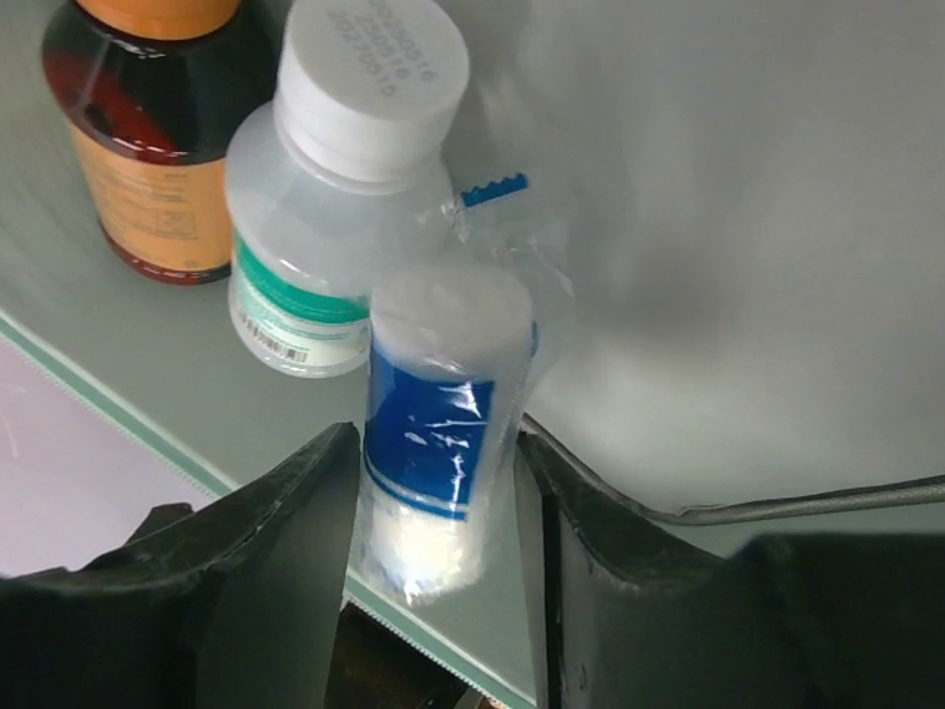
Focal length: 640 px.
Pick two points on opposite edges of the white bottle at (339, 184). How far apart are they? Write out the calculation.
Actual span ≈ 4.3 cm
Edge pixels: (226, 171), (452, 198)
Span in the image = √((452 − 226)² + (198 − 171)²) = 228 px
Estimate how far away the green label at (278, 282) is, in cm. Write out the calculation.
Actual span ≈ 2.7 cm
Edge pixels: (237, 259), (349, 322)
Span in the image = √((349 − 237)² + (322 − 259)²) = 129 px
Distance from the camera = focal length × actual span / span in the image = 640 × 2.7 / 129 = 13.4 cm
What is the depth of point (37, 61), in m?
0.138
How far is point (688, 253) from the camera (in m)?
0.123
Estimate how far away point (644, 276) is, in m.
0.134
